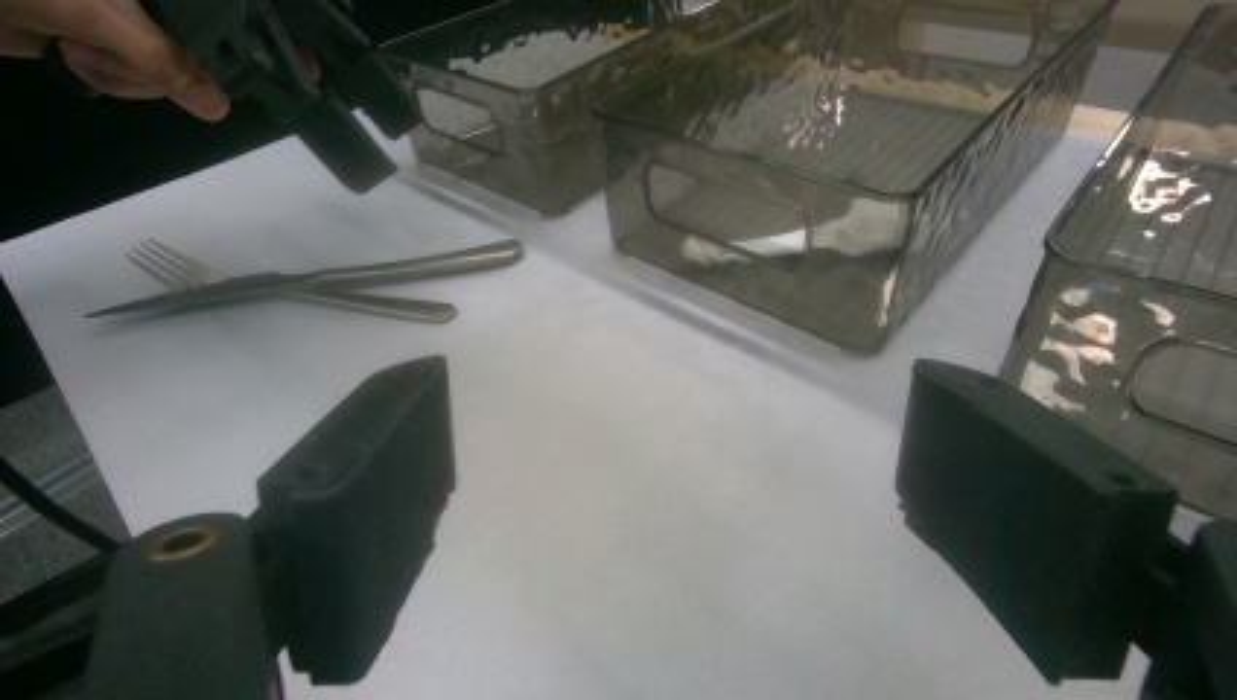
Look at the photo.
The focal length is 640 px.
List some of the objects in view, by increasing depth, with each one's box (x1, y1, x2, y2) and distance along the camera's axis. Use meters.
clear gray plastic bin: [1001, 9, 1237, 519]; 0.179 m
clear gray plastic bin: [382, 0, 788, 216]; 0.329 m
silver fork: [125, 239, 455, 324]; 0.372 m
clear gray plastic bin: [595, 0, 1114, 353]; 0.380 m

